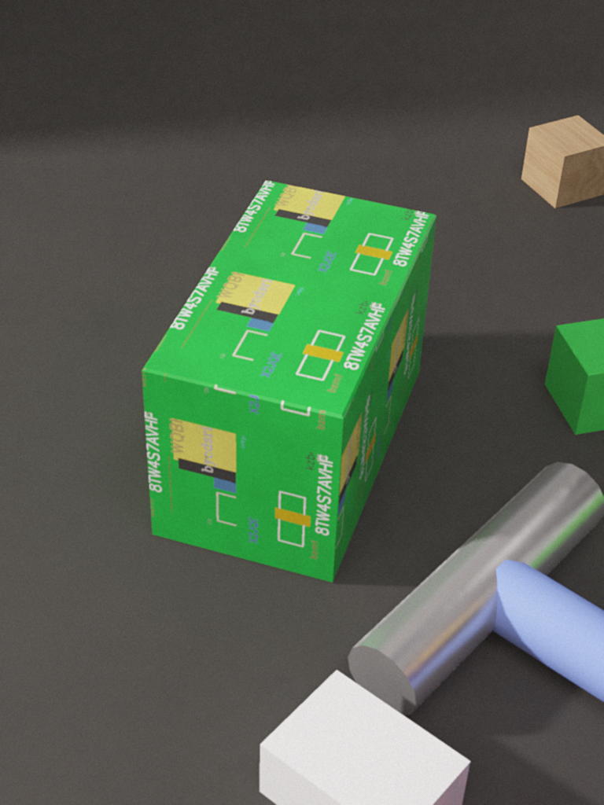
Input: Tell me which of the block at 565,161 and the spot at pixel 510,575 is more distant from the lens.
Output: The block at 565,161.
Input: Depth to the hammer at 495,598, please.
Output: It's roughly 439 millimetres from the lens.
Input: Camera-to-spot at pixel 16,710 range?
Output: The spot at pixel 16,710 sits about 427 millimetres away.
Input: is the spot at pixel 420,204 behind the box at 288,378 depth-wise
Reply YES or NO.
Output: YES
